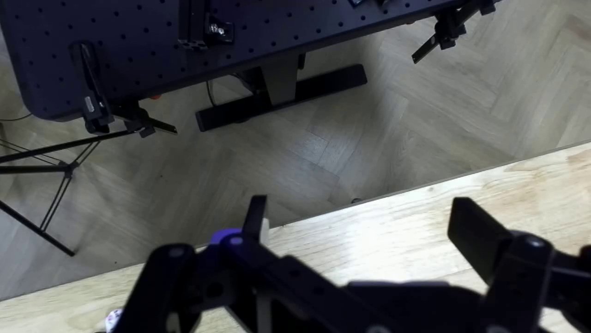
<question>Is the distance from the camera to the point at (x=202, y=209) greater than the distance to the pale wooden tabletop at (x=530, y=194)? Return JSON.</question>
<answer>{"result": true}</answer>
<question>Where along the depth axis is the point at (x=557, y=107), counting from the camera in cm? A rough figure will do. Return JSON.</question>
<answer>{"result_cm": 124}</answer>
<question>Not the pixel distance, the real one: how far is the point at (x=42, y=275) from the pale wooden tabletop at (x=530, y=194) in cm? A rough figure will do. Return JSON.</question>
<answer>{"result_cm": 151}</answer>
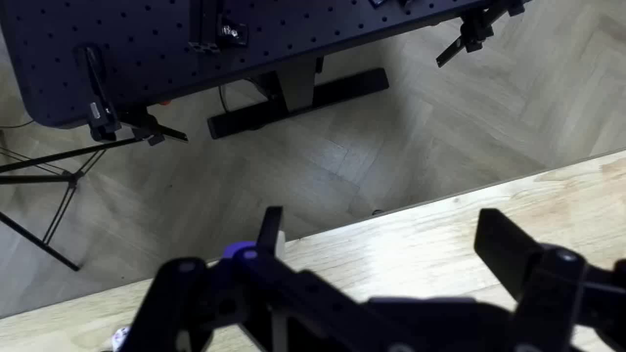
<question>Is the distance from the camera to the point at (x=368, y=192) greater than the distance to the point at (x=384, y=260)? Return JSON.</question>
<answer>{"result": true}</answer>
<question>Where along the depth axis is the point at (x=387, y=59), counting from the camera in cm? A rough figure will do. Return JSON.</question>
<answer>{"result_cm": 122}</answer>
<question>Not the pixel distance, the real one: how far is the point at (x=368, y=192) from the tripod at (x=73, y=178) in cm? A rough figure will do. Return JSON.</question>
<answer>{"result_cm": 99}</answer>
